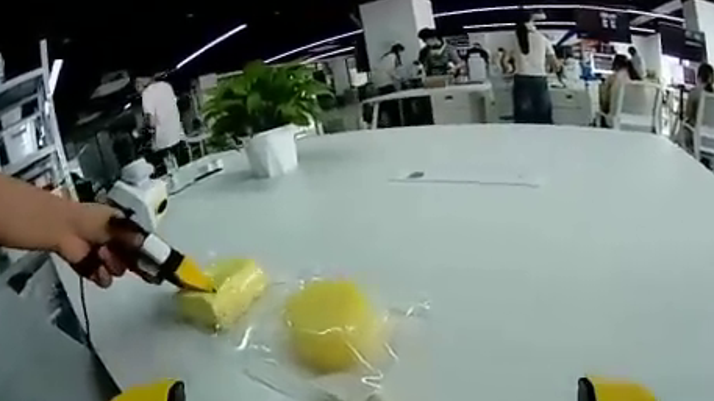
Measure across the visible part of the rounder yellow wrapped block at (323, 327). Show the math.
Actual size ≈ 7.5 cm
Endpoints: (288, 340), (377, 310)
Apparent size = √((377 - 288)² + (340 - 310)²) = 94 px
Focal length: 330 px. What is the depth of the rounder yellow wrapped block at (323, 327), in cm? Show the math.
Depth = focal length × actual size / apparent size = 330 × 7.5 / 94 = 26.3 cm
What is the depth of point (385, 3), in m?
4.242
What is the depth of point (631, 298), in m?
0.241
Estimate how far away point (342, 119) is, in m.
5.307
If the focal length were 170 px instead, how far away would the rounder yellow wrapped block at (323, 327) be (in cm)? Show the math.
Depth = focal length × actual size / apparent size = 170 × 7.5 / 94 = 13.6 cm
